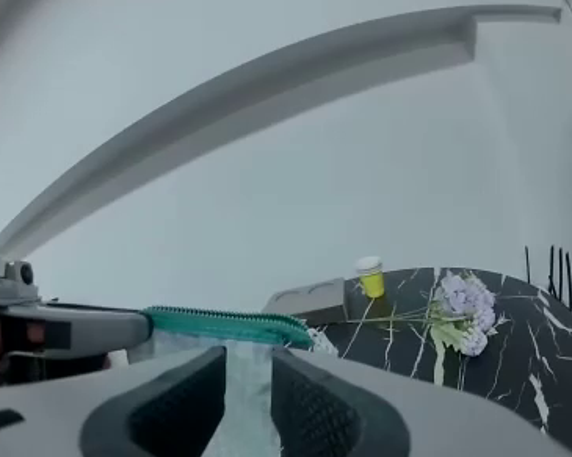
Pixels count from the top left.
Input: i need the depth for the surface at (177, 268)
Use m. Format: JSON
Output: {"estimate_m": 0.854}
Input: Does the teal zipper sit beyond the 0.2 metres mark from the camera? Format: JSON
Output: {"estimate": false}
